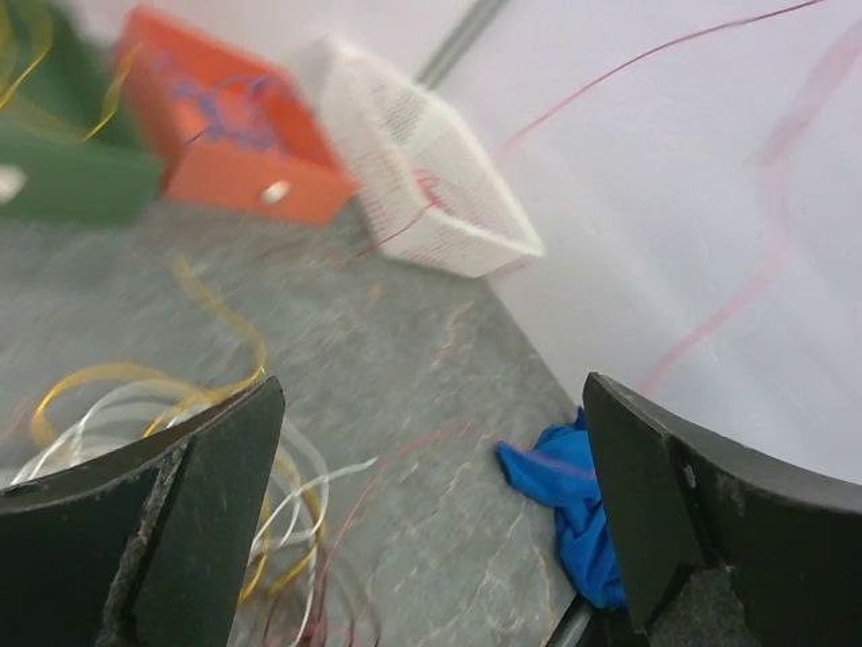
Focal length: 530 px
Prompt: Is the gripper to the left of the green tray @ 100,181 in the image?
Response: no

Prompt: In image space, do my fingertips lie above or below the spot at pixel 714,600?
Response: above

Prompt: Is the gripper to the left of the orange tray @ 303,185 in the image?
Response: no

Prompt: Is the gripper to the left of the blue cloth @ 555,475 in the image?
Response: yes

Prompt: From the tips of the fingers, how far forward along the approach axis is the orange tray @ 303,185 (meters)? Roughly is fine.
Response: roughly 0.36 m

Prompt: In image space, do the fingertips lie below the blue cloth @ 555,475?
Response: no

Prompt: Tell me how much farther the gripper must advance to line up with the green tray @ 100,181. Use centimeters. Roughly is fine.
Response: roughly 22 cm

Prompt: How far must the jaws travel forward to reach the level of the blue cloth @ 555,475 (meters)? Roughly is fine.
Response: roughly 0.15 m

